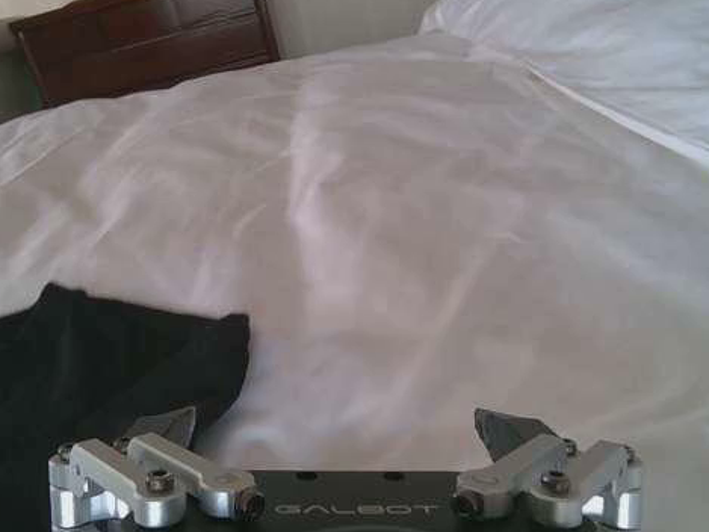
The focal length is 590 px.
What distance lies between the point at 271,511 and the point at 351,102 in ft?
2.163

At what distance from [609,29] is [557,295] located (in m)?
0.448

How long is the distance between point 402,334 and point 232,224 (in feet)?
0.738

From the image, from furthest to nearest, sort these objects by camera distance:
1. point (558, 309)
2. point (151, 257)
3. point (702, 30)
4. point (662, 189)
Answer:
point (702, 30), point (151, 257), point (662, 189), point (558, 309)

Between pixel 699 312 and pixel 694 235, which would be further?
pixel 694 235

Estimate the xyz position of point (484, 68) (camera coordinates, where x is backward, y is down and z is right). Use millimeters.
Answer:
(-809, -262, 171)

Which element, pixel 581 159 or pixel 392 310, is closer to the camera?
pixel 392 310

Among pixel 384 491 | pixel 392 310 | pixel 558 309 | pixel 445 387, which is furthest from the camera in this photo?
pixel 392 310

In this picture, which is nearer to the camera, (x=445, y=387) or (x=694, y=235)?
(x=445, y=387)

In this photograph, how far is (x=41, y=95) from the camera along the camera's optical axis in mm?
2769

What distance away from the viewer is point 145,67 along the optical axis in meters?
2.721

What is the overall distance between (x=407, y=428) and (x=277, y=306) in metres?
0.141

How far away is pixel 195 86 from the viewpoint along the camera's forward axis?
3.788ft

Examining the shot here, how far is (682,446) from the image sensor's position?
0.212 m

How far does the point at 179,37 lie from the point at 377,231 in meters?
2.615

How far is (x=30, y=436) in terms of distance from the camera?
11.71 inches

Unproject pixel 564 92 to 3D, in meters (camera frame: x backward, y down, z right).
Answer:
(-0.617, -0.174, 0.210)

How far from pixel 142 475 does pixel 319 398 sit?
177mm

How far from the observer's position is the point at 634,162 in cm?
44.4

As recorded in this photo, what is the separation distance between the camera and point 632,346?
277mm

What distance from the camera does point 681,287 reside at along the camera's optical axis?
0.308m

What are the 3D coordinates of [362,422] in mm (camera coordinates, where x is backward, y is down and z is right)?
(-276, 73, 3)

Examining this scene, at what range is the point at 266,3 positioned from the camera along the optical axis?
8.690 feet
